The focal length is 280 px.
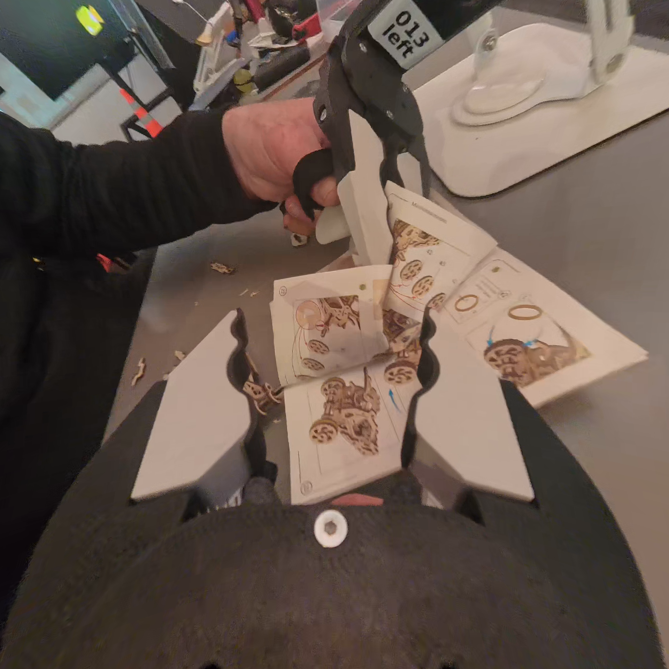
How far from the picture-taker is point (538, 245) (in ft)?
0.598

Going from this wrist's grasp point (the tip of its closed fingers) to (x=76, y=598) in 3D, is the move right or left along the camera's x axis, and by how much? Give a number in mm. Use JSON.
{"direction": "left", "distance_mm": 41}

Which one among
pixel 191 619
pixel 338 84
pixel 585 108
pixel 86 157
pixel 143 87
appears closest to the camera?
pixel 191 619

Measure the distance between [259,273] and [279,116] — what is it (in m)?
0.143

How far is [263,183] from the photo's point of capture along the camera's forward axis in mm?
228

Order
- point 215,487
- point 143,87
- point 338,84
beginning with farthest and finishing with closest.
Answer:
point 143,87 > point 338,84 > point 215,487

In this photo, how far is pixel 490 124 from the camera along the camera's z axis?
9.91 inches

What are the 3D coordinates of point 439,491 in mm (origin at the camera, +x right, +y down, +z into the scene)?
(25, 38, 67)

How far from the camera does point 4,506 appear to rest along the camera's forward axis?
24.2cm

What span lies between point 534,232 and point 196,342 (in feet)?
1.001

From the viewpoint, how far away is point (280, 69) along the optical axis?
597mm

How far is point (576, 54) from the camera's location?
246 millimetres

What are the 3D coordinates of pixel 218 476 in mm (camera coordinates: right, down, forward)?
(-26, 32, 63)

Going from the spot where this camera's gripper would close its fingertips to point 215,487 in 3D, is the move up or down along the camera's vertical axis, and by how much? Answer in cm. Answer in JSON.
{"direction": "down", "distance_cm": 4.9}

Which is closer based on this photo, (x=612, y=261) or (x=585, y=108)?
(x=612, y=261)

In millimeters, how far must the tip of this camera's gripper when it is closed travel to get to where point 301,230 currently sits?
124

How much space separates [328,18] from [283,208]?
1.673ft

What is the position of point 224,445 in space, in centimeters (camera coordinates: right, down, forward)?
(-2.6, 2.7, 6.7)

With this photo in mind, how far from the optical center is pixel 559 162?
7.97 inches

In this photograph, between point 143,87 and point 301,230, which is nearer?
point 301,230

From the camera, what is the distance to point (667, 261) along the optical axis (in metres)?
0.147

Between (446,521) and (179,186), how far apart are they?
306 millimetres

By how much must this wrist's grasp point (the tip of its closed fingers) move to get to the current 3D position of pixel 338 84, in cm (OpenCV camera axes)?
(0.2, -12.5, 0.5)

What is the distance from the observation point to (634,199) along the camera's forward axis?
17.0 centimetres

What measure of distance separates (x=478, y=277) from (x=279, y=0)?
3.192 feet

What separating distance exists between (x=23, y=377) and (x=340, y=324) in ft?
0.936
